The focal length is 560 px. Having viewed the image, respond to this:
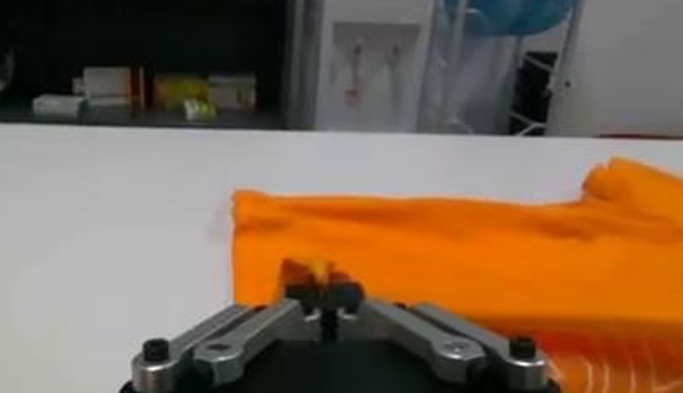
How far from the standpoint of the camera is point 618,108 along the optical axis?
7.027ft

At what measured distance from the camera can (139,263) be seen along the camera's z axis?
369 millimetres

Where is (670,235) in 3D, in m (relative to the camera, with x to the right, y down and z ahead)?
(0.262, 0.030, 0.467)

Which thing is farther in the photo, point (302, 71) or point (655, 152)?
point (302, 71)

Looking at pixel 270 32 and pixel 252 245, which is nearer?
pixel 252 245

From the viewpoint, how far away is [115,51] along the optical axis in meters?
1.66

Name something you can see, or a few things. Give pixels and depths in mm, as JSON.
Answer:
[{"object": "T-shirt", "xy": [629, 272], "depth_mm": 419}]

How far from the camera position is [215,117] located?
1.59m

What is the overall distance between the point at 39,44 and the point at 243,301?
162.9 centimetres

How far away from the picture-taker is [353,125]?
5.193 feet

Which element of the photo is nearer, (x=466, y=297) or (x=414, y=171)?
(x=466, y=297)

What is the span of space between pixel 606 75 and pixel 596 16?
231 mm

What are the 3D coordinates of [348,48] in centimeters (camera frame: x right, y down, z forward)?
(1.5, -39.4, 145.2)

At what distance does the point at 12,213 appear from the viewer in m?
0.41

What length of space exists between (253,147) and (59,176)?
188 mm

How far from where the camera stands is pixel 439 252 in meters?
0.42

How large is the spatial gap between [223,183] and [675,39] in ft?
6.92

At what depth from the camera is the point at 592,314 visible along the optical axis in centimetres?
35.9
